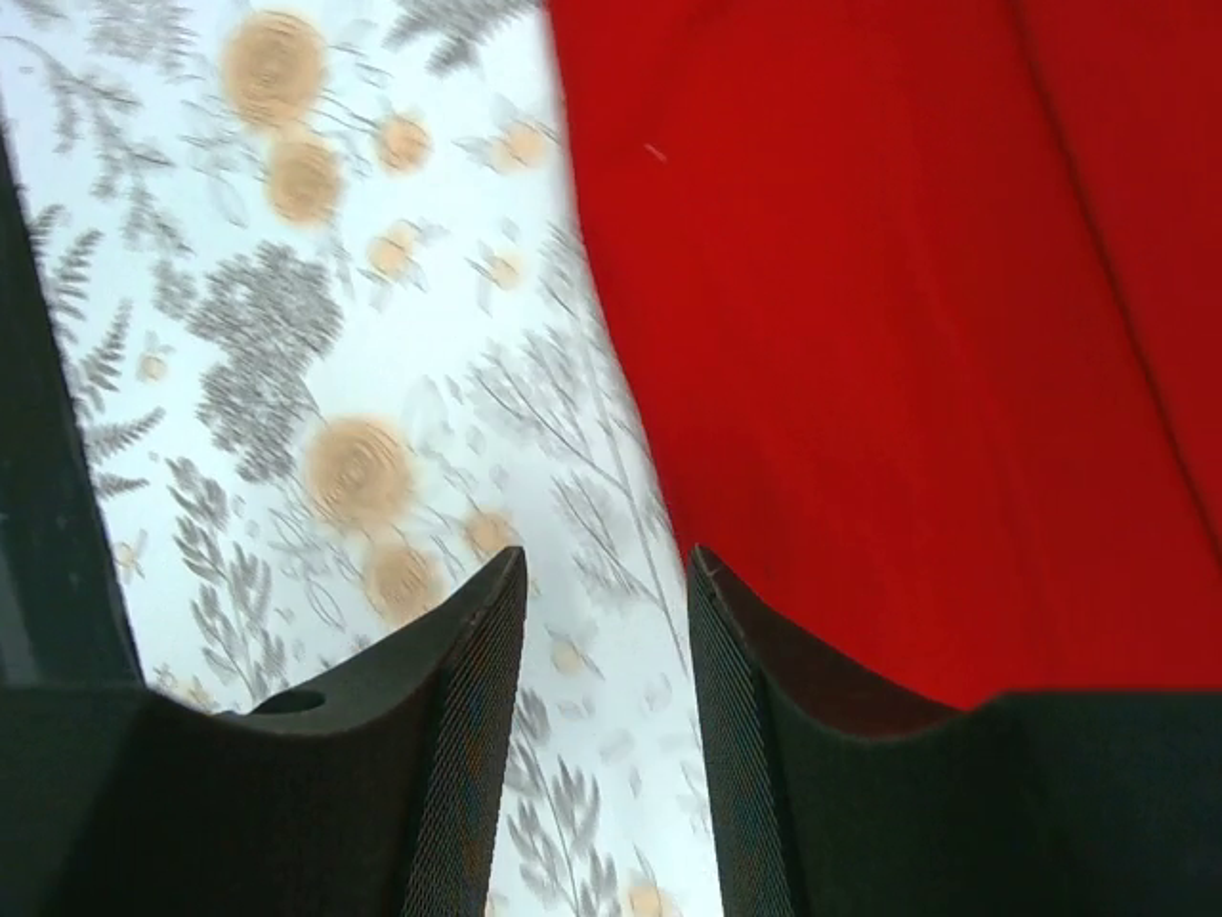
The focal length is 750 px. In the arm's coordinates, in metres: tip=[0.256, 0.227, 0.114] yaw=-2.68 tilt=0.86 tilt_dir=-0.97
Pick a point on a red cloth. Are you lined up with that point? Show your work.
Red cloth: at (881, 352)
Spot straight below the gripper: (659, 519)
Error right in the image ~ 0.068 m
Error up in the image ~ 0.052 m
Image right, in the arm's axes = (cos(yaw), sin(yaw)) = (cos(-2.68), sin(-2.68)) = (-0.895, -0.445)
Image up, in the arm's axes = (-sin(yaw), cos(yaw)) = (0.445, -0.895)
Move = error right * image right + error up * image up = 0.068 * (-0.895, -0.445) + 0.052 * (0.445, -0.895) = (-0.038, -0.077) m
New position = tip + move = (0.256, 0.227) + (-0.038, -0.077) = (0.218, 0.150) m
Length of the move = sqrt((-0.038)**2 + (-0.077)**2) = 0.086 m
Lined up (within 0.02 m)? 0.086 >= 0.02, so no
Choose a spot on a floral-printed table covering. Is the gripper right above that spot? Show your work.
Floral-printed table covering: at (346, 381)
Spot straight below the gripper: (659, 519)
Error right in the image ~ -0.111 m
Error up in the image ~ 0.048 m
Image right, in the arm's axes = (cos(yaw), sin(yaw)) = (cos(-2.68), sin(-2.68)) = (-0.895, -0.445)
Image up, in the arm's axes = (-sin(yaw), cos(yaw)) = (0.445, -0.895)
Move = error right * image right + error up * image up = -0.111 * (-0.895, -0.445) + 0.048 * (0.445, -0.895) = (0.121, 0.006) m
New position = tip + move = (0.256, 0.227) + (0.121, 0.006) = (0.377, 0.233) m
Length of the move = sqrt(0.121**2 + 0.006**2) = 0.121 m
Lined up (within 0.02 m)? 0.121 >= 0.02, so no
